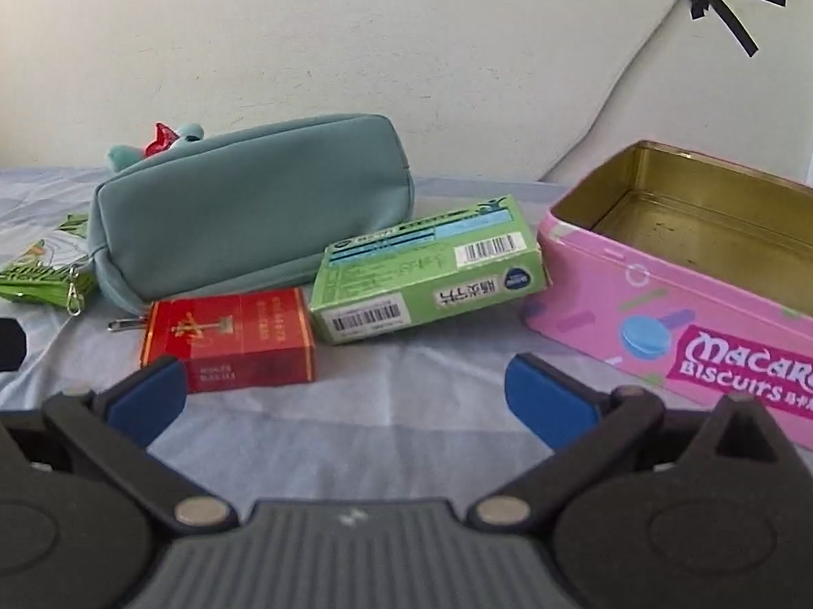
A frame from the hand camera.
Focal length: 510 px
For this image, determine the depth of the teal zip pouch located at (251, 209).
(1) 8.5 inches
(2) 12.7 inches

2

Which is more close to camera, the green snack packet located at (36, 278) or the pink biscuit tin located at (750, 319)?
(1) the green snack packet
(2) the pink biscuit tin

2

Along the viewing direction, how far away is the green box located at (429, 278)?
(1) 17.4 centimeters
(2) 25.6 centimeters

2

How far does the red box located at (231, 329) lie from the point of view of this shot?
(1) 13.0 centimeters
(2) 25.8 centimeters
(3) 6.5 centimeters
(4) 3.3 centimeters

2

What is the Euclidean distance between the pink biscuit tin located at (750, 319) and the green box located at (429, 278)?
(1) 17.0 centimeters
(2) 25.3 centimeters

1

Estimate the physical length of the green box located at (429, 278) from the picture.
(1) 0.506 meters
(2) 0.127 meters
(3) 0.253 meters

2

